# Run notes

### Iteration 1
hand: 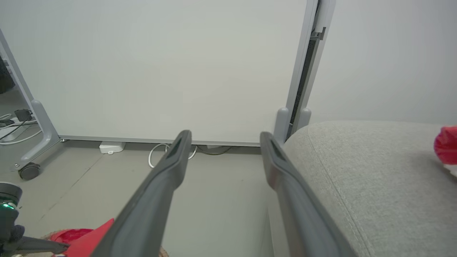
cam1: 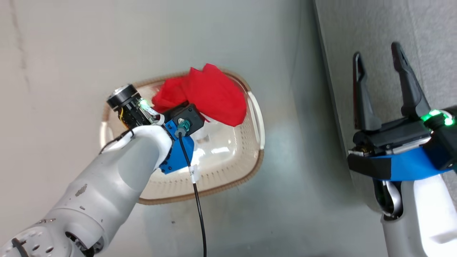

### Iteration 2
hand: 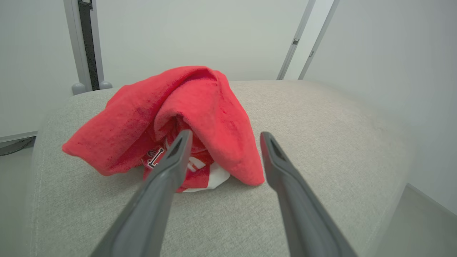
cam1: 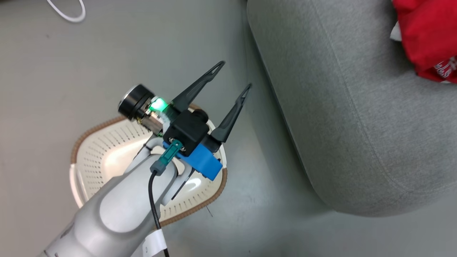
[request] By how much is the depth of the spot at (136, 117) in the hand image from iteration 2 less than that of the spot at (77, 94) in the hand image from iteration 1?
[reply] 482 millimeters
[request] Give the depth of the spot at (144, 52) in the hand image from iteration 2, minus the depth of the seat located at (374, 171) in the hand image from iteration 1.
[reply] 420 millimeters
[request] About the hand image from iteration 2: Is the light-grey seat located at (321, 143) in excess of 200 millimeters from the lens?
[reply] Yes
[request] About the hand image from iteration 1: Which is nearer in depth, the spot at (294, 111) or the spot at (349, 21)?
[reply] The spot at (349, 21)
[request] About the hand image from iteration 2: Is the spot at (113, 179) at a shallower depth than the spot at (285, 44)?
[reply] Yes
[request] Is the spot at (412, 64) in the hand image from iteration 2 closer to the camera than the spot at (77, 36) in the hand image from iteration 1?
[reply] No
